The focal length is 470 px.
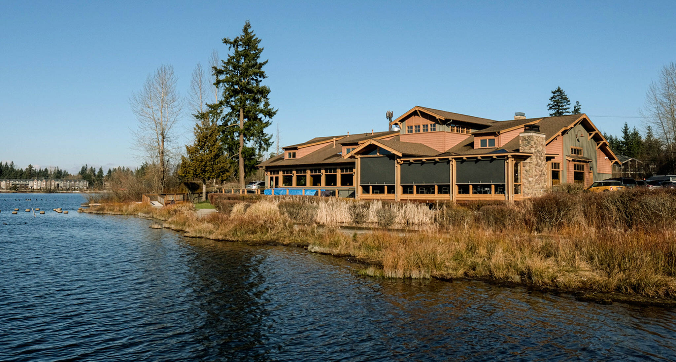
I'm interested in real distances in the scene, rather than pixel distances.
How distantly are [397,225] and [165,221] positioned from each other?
22230 mm

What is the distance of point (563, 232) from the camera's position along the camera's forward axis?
56.8 ft

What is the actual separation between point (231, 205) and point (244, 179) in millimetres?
19065

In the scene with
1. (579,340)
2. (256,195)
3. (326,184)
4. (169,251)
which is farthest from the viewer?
(326,184)

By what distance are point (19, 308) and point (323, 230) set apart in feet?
45.6

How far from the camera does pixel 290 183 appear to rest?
5328 cm

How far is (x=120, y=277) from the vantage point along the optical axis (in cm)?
1614

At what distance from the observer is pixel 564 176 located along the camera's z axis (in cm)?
4022

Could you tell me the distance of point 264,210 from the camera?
2858 centimetres

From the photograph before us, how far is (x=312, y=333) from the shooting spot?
33.2ft

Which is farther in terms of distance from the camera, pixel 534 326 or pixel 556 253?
pixel 556 253

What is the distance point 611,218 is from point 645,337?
31.6 feet

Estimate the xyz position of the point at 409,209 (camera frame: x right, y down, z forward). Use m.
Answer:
(3.59, 1.44, 23.67)

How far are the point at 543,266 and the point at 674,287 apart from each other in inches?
125

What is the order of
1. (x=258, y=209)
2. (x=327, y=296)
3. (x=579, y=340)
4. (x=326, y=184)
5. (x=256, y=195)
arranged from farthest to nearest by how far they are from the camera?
(x=326, y=184)
(x=256, y=195)
(x=258, y=209)
(x=327, y=296)
(x=579, y=340)

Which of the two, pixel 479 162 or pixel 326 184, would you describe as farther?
pixel 326 184

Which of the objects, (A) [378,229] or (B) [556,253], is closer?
(B) [556,253]

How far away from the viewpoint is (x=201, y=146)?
4844 centimetres

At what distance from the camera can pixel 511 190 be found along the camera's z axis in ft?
101

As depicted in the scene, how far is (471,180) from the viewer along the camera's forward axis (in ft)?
107

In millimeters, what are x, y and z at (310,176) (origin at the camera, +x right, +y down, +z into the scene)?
(-2850, -489, 47906)

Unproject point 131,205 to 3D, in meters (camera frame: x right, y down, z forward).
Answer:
(-22.37, 2.62, 50.72)

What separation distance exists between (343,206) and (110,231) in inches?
656
